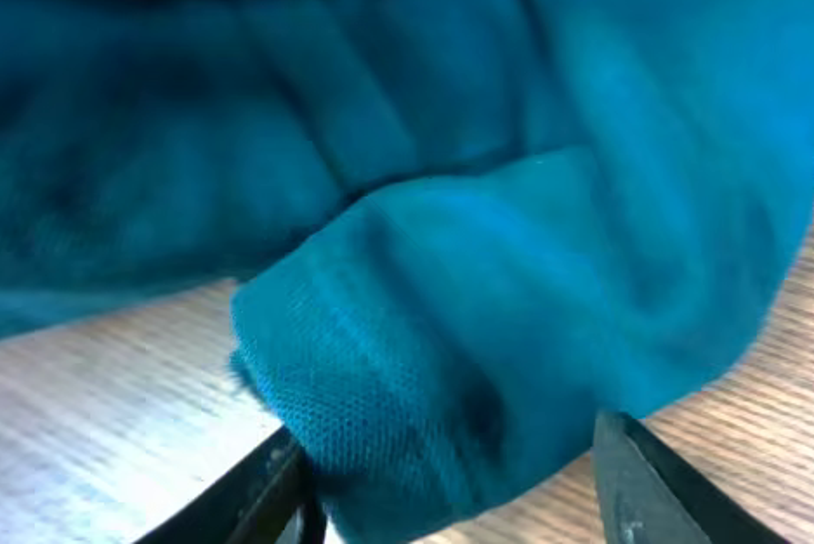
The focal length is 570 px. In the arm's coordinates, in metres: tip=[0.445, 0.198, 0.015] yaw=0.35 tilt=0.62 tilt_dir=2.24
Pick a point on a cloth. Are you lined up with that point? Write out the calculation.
Cloth: pixel (476, 120)
Spot straight below the gripper: (472, 436)
Error right in the picture ≈ -0.005 m
Error up in the picture ≈ 0.065 m
Picture right, in the arm's axes = (cos(yaw), sin(yaw)) = (cos(0.35), sin(0.35)) = (0.939, 0.343)
Picture up, in the arm's axes = (-sin(yaw), cos(yaw)) = (-0.343, 0.939)
Move = error right × picture right + error up × picture up = -0.005 × (0.939, 0.343) + 0.065 × (-0.343, 0.939) = (-0.027, 0.059) m
Goal = tip + move = (0.445, 0.198) + (-0.027, 0.059) = (0.418, 0.257) m
Distance to move = √((-0.027)² + 0.059²) = 0.065 m
Lined up (within 0.02 m)? 0.065 ≥ 0.02, so no
